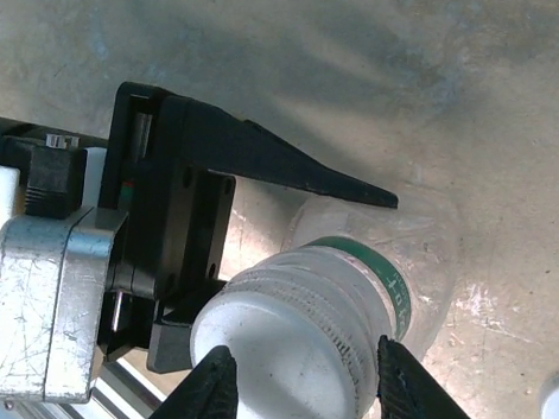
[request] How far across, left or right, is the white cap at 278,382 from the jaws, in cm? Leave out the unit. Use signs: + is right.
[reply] -0.6
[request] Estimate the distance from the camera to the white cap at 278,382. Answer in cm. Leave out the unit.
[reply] 9.1
